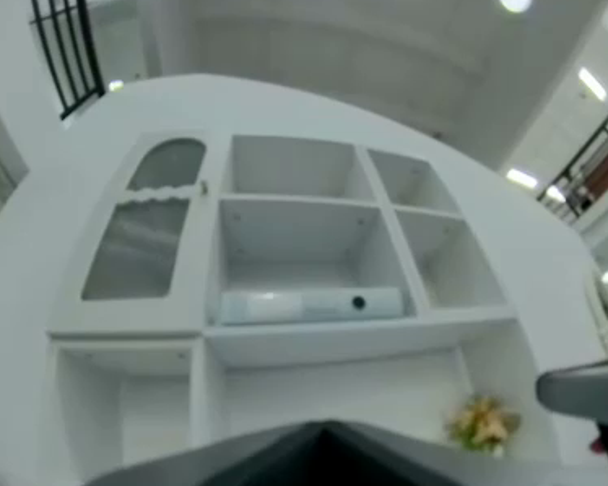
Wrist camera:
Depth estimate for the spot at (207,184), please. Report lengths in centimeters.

52.8 centimeters.

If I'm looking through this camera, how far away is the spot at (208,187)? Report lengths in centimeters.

54.8 centimeters.

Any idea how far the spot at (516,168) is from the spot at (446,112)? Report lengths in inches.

86.1 inches.

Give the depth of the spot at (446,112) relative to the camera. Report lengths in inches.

194.2 inches.

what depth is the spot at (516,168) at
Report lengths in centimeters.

485.1 centimeters.

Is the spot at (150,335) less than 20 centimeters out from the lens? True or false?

False.

